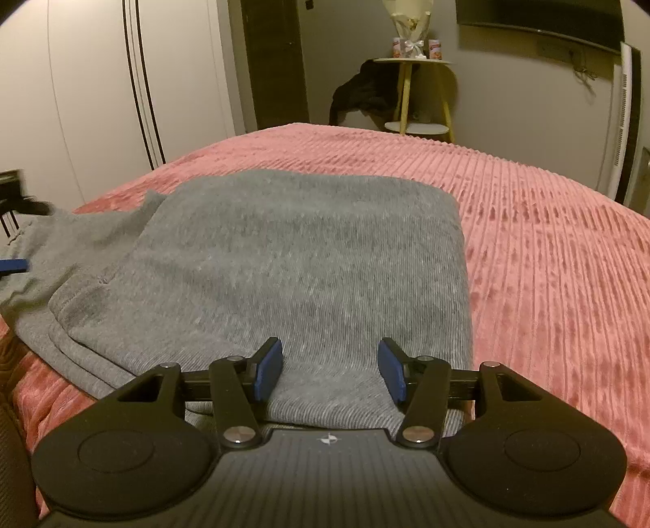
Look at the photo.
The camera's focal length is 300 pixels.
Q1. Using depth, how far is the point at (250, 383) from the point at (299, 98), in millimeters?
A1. 2897 mm

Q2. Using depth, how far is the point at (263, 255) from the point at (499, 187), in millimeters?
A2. 319 mm

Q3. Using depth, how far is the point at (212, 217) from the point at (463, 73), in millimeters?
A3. 1906 mm

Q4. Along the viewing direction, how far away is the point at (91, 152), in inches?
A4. 36.7 in

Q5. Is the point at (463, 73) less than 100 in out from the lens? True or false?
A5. True

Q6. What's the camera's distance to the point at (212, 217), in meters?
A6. 0.245 m

